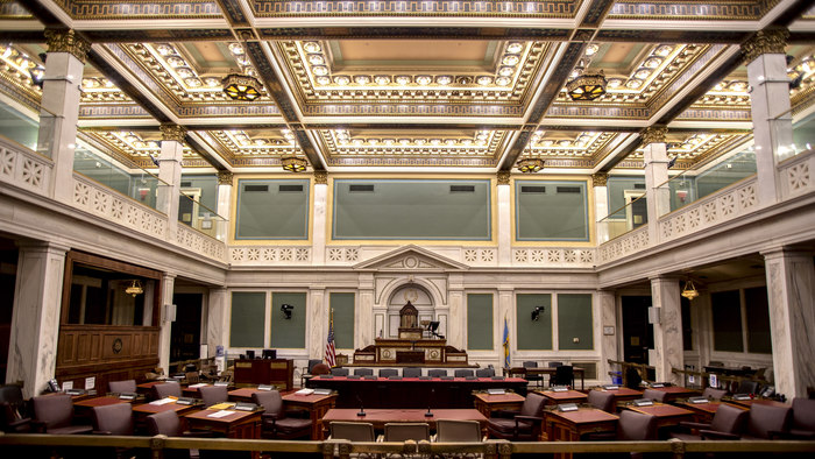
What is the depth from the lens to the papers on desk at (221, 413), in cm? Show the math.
Edges: (207, 416), (234, 410)
Real size across the view: about 38.3 cm
Apparent size = sqrt((234 - 207)^2 + (416 - 410)^2) = 28 px
Focal length: about 520 px
Depth = focal length * real size / apparent size = 520 * 38.3 / 28 = 711.3 cm
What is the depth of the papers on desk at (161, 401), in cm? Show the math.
Edges: (149, 404), (176, 399)
Real size across the view: about 42.6 cm
Apparent size = sqrt((176 - 149)^2 + (404 - 399)^2) = 27 px
Depth = focal length * real size / apparent size = 520 * 42.6 / 27 = 820.4 cm
